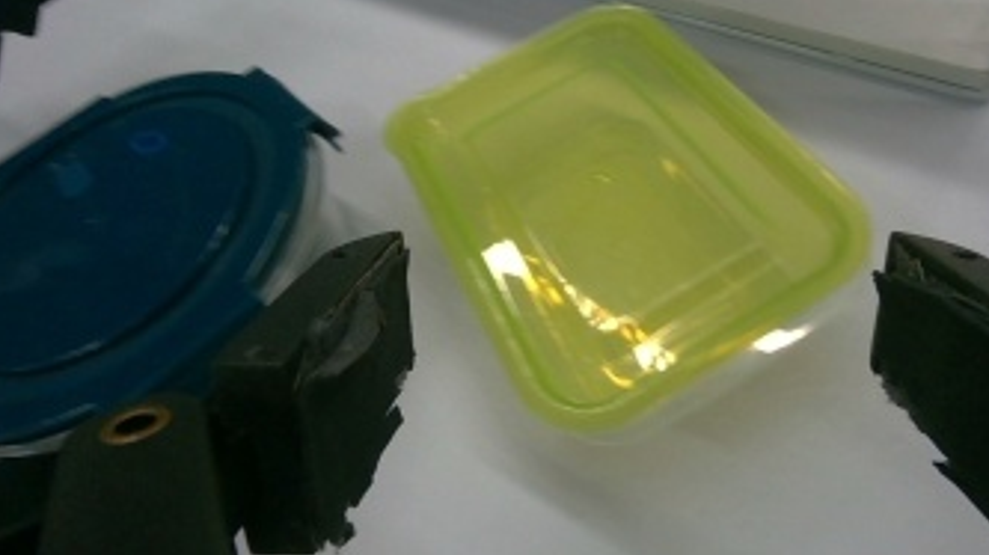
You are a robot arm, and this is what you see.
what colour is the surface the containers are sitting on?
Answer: white or light grey
To grasp the yellow-green container @ (628,221), what opening width is needed? A rough figure will do.
Answer: Approximately 111 mm.
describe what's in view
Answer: Two lidded containers, one with a yellow-green lid and one with a dark blue lid, sit on a pale surface between and beside worn black gripper fingers.
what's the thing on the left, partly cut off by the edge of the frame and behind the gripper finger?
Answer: It's a clear container with a dark blue clip-on lid.
